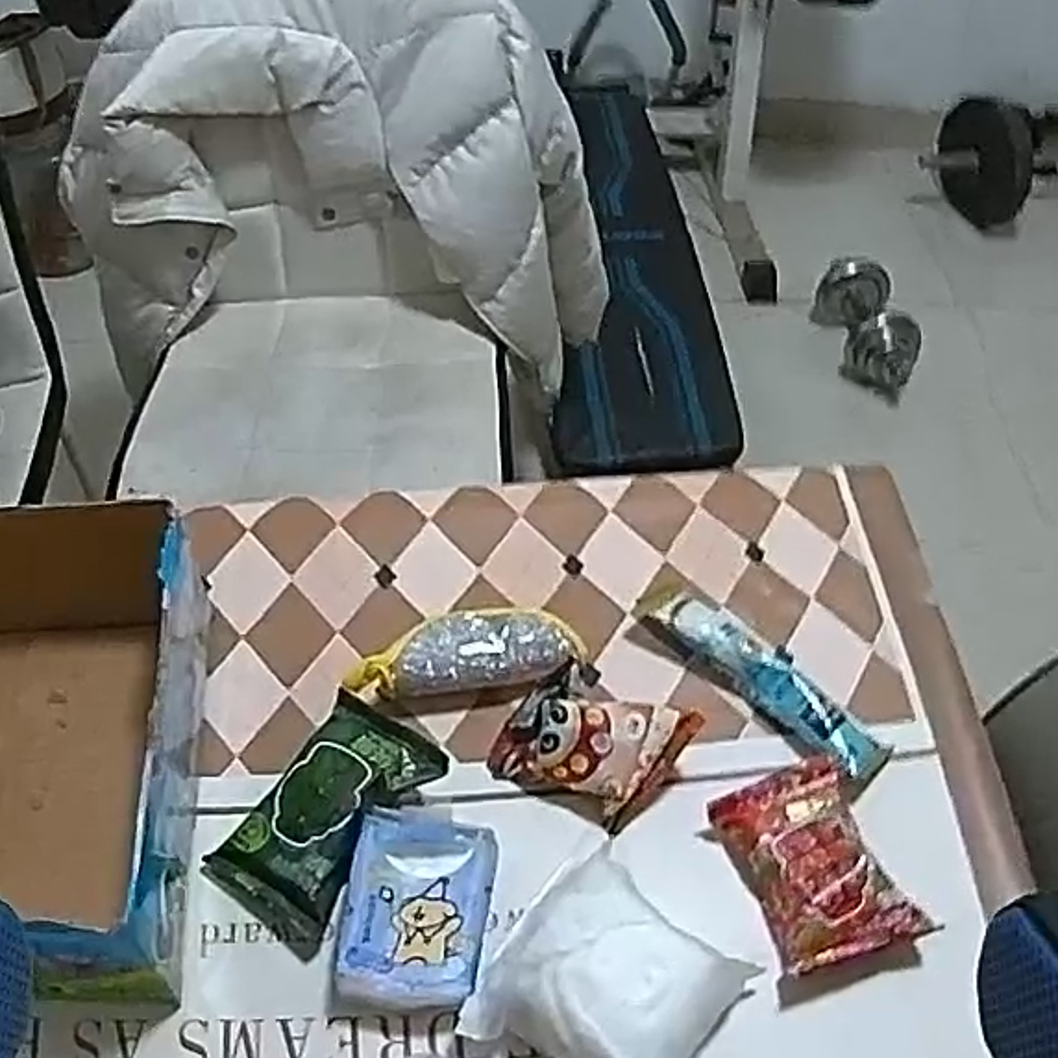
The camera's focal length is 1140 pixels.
Shifting the silver pouch at (465, 657) which way, right or left in the camera view, would widen the horizontal gap between it and the long blue packet at (761, 687)? Answer: left
Would a block dropped immediately to the image-right of the red packet at (820, 864) crowd the space between the red packet at (820, 864) and the white pouch at (624, 992)? Answer: no
Which direction, right or left as seen in the image, should the long blue packet at (761, 687) be nudged to get it farther from the silver pouch at (465, 657)? Answer: right
To slide the blue tissue pack at (417, 903) away from the red packet at (820, 864), which way do I push it, left or right, from the camera's view? Answer: left
Starting from the middle of the photo, should the arm slide left or right to avoid the green pack at (317, 805)? Answer: right
